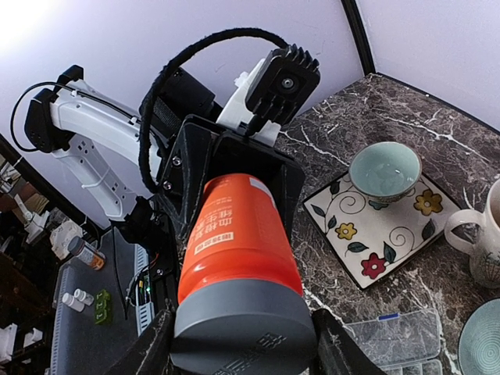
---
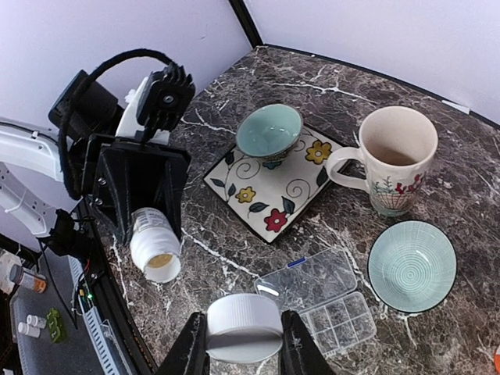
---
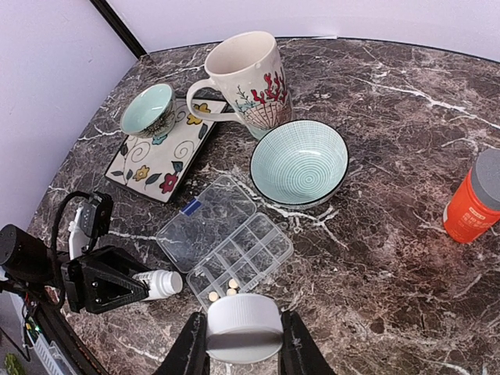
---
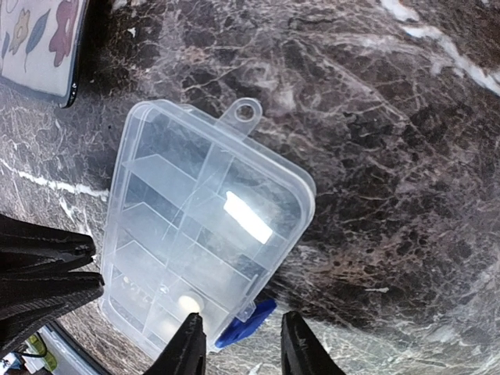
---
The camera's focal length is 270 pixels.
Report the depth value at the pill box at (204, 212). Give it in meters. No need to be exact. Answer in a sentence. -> Relative to the camera, the pill box at (204, 212) sits at a depth of 0.10 m.
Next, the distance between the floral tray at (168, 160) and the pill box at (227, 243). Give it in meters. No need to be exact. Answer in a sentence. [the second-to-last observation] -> The direct distance between the floral tray at (168, 160) and the pill box at (227, 243) works out to 0.20 m.
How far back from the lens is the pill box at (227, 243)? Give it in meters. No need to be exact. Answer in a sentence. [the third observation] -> From the look of it, the pill box at (227, 243) is 0.33 m from the camera.
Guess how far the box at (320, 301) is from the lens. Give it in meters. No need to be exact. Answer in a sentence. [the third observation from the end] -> Seen from the camera, the box at (320, 301) lies at a depth of 0.33 m.
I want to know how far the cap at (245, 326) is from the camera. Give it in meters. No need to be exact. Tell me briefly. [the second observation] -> The scene depth at the cap at (245, 326) is 0.07 m.
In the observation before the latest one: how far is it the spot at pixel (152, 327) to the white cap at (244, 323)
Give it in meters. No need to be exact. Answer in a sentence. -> The real-world distance between the spot at pixel (152, 327) and the white cap at (244, 323) is approximately 0.31 m.
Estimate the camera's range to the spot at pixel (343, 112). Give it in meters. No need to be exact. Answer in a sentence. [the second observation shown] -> The spot at pixel (343, 112) has a depth from the camera of 0.48 m.
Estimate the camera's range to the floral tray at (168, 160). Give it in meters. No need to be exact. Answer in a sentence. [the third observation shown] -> Along the camera's viewing axis, the floral tray at (168, 160) is 0.44 m out.
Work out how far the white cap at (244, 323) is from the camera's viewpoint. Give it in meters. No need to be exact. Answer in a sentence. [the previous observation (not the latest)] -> From the look of it, the white cap at (244, 323) is 0.07 m from the camera.
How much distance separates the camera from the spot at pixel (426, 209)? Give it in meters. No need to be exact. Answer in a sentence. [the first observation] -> The distance from the camera to the spot at pixel (426, 209) is 0.36 m.
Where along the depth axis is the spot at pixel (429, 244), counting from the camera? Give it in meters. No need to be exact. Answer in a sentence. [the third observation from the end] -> The range from the camera to the spot at pixel (429, 244) is 0.27 m.
